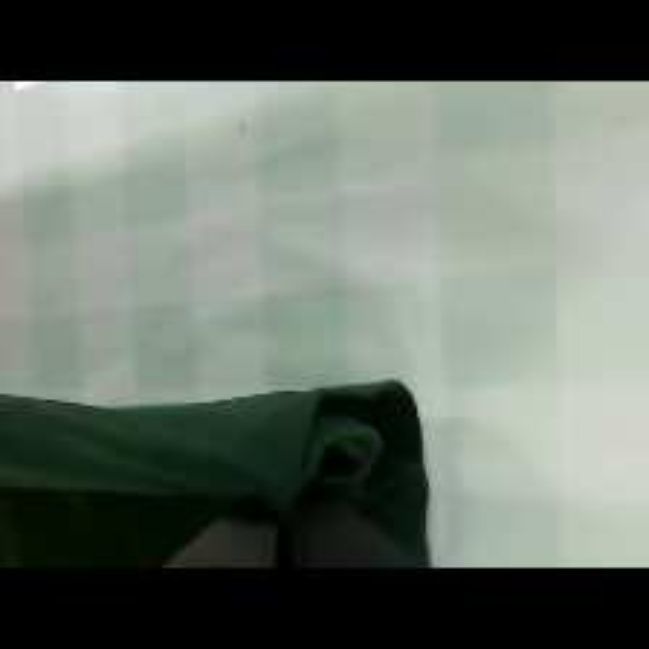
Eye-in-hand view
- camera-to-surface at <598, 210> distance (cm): 21.1
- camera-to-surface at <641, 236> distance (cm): 20.5
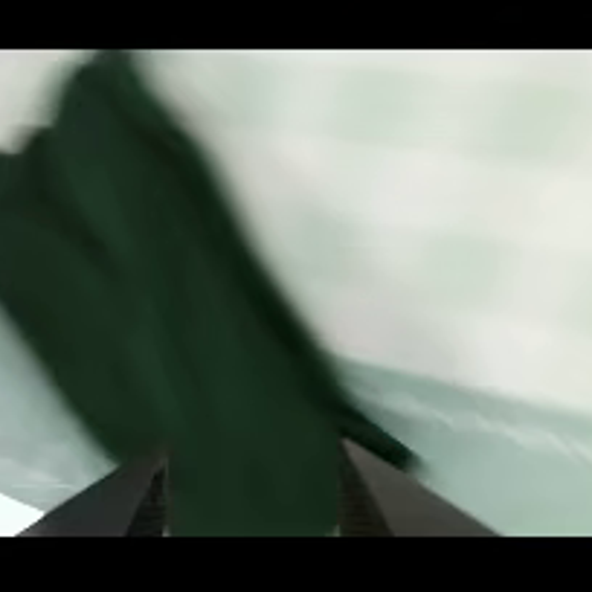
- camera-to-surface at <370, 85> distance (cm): 35.8
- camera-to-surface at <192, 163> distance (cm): 39.7
